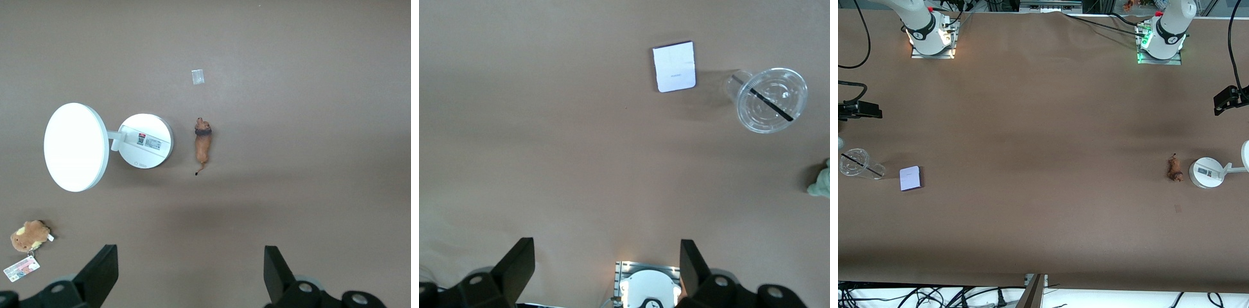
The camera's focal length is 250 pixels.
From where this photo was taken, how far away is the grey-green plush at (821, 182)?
532 mm
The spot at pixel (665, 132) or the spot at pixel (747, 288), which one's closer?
the spot at pixel (665, 132)
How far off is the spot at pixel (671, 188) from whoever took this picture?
612 mm
